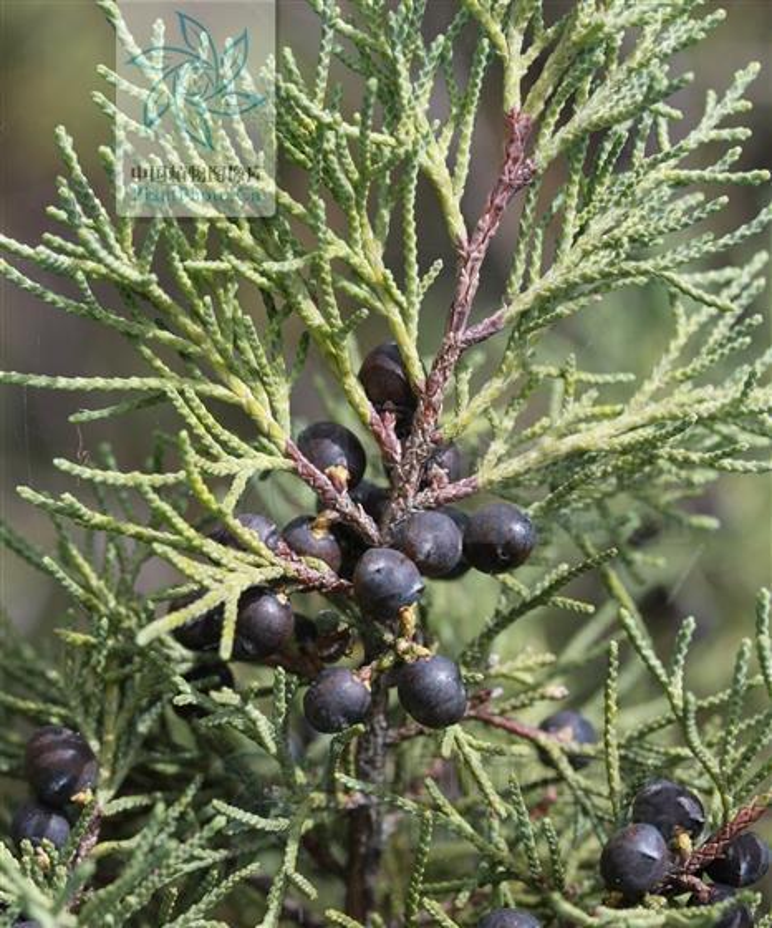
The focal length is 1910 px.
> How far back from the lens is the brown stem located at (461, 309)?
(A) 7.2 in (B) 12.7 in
A
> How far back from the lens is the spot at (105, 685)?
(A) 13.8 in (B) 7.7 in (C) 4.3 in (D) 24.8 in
B
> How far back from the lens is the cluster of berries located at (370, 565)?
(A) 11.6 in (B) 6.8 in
B
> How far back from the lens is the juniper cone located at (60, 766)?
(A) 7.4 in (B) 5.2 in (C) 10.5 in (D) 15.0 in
A
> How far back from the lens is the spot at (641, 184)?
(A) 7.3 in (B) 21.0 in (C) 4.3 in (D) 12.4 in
A
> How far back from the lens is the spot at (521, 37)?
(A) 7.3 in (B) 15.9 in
A
